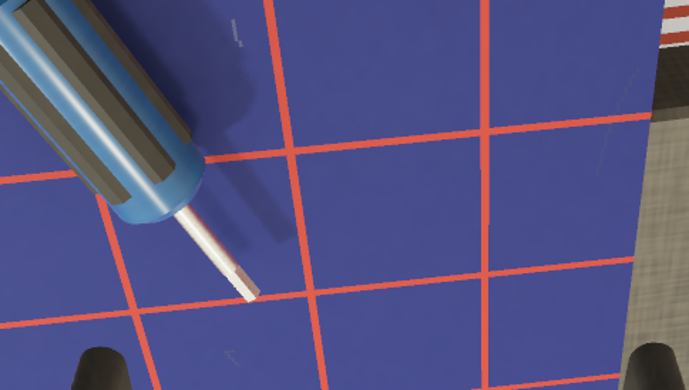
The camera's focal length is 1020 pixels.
1. How far is pixel (367,313) to the screwdriver at (84,93)?
about 101 millimetres
2. How much is the distance from pixel (506,202) to pixel (211,332)?
about 82 millimetres
3. How far does the screwdriver at (84,93) lie from the point of view of this shot?
about 191 millimetres
4. what is distance between pixel (150,60) and pixel (460,205)
about 79 millimetres
5. What's the range from the camera to pixel (93,36)?
about 192 millimetres
6. For the log: distance between pixel (93,36) and pixel (32,301)?
about 87 millimetres
7. From the camera, how far is pixel (150,60)?
about 212 millimetres
8. Pixel (32,301) is how far from the camera?
about 252 millimetres
